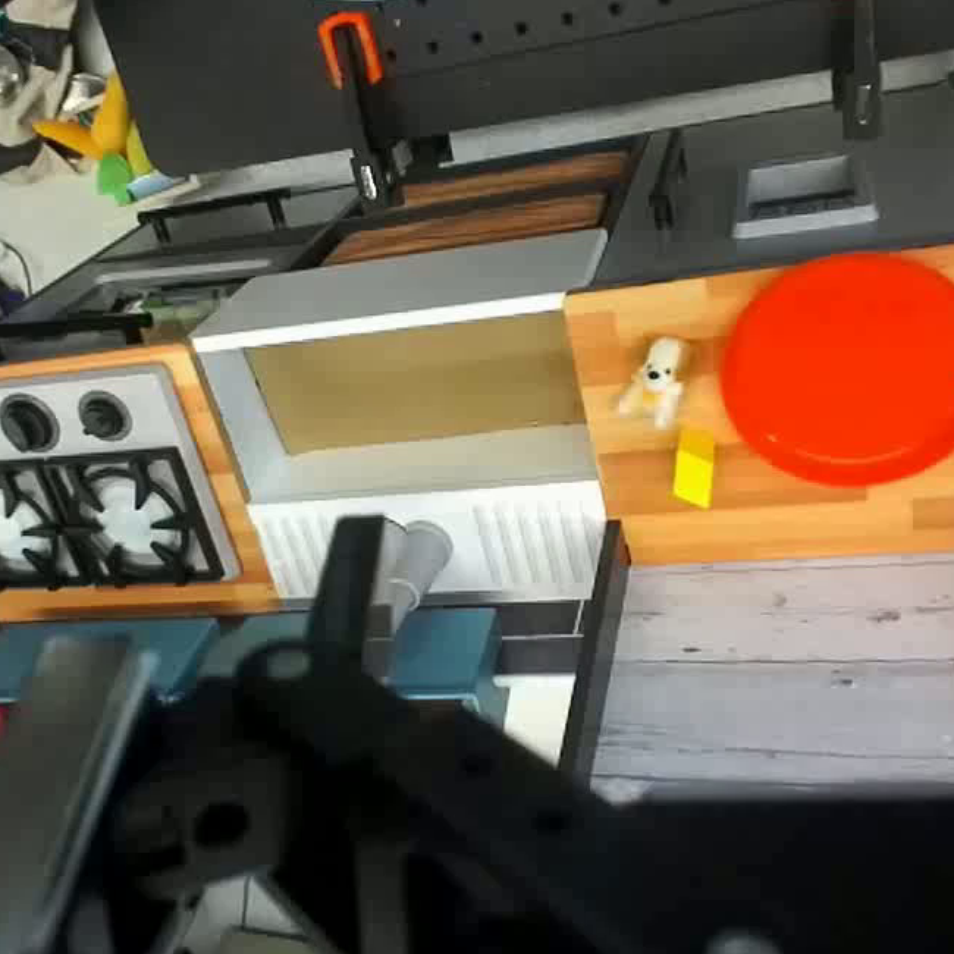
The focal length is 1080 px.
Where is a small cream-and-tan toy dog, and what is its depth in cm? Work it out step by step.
Location: (655, 395)
Edge pixels: (645, 414), (671, 338)
Size in pixels = sqrt((671 - 645)^2 + (414 - 338)^2) = 80 px
Physical size ≈ 6.1 cm
Distance = focal length * physical size / size in pixels = 1080 * 6.1 / 80 = 82.3 cm
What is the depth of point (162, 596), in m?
1.097
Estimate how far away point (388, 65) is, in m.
0.624
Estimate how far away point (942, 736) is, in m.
0.657
